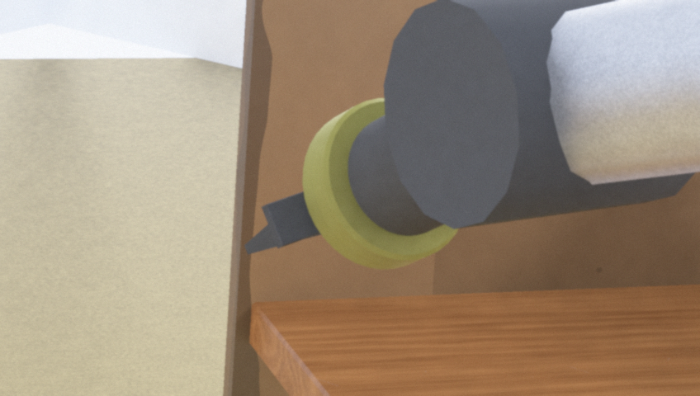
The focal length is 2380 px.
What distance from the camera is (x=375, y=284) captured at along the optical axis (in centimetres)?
156.5

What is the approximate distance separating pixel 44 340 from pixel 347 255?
2.589 metres

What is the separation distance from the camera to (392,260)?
1168 millimetres

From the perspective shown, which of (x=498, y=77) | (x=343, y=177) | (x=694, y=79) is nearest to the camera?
(x=694, y=79)

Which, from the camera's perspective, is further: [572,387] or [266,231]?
[572,387]

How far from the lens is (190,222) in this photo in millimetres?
4346

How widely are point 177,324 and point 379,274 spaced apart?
228.3 cm

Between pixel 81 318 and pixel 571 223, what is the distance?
7.551ft

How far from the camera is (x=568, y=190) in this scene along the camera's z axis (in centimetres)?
102.7

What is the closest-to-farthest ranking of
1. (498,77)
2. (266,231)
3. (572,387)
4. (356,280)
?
1. (498,77)
2. (266,231)
3. (572,387)
4. (356,280)

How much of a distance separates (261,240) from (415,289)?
328 millimetres

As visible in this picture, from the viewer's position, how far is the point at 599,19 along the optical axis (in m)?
0.992

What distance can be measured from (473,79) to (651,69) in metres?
0.095

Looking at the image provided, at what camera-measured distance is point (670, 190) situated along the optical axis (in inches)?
42.24

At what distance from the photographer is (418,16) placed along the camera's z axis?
1045 mm

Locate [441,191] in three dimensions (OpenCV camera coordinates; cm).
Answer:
(4.0, -0.3, 104.4)

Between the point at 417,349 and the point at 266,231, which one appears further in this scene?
the point at 417,349

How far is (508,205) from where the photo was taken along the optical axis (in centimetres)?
101.6

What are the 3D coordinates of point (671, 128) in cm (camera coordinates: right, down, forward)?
(12.8, -2.8, 95.0)

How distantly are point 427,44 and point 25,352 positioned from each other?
8.812 ft

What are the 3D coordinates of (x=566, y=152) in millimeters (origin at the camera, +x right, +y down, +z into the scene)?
(92, -19, 1009)

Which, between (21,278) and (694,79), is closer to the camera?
(694,79)

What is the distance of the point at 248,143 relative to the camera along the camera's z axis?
4.949 feet
